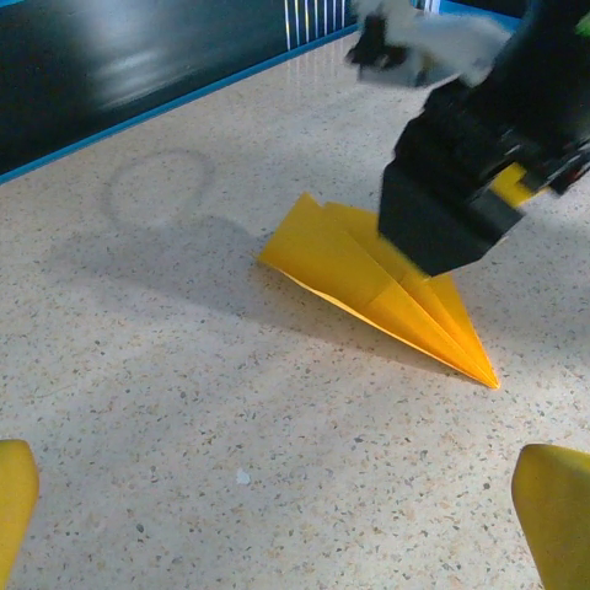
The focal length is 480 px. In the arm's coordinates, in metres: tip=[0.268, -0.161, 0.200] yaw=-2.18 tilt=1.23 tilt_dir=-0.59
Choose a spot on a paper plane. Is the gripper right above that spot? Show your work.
Paper plane: at (330, 248)
Where the gripper would land: below the image
Error right in the image ≈ 0.032 m
Error up in the image ≈ 0.232 m
Image right, in the arm's axes = (cos(yaw), sin(yaw)) = (cos(-2.18), sin(-2.18)) = (-0.572, -0.820)
Image up, in the arm's axes = (-sin(yaw), cos(yaw)) = (0.820, -0.572)
Move = error right × image right + error up × image up = 0.032 × (-0.572, -0.820) + 0.232 × (0.820, -0.572) = (0.172, -0.159) m
Target = tip + move = (0.268, -0.161) + (0.172, -0.159) = (0.440, -0.320) m
Distance to move = √(0.172² + (-0.159)²) = 0.234 m
Lined up (within 0.02 m)? 0.234 ≥ 0.02, so no
